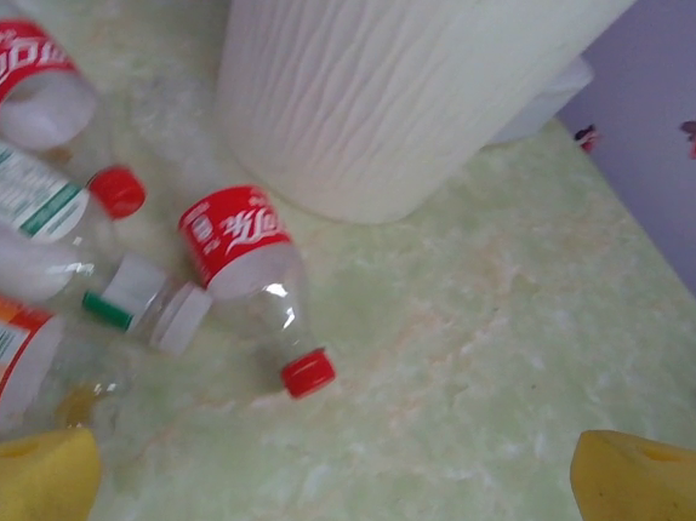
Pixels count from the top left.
(1) Determine whether the bottle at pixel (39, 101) must move left or right to become horizontally centred in the image.
Solution: right
(2) Compared to the red cap at pixel (311, 372), is the green-and-white label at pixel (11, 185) more to the left or to the right in this photo?
Solution: left
(3) Based on the image, is the red cap at pixel (311, 372) less than 10 millimetres across?
Solution: no
(4) When the green-and-white label is moved to the red cap at pixel (311, 372), is the motion up or down in the image?
Solution: down
(5) Which vertical direction in the frame gets the bottle over to the green-and-white label?
Solution: down
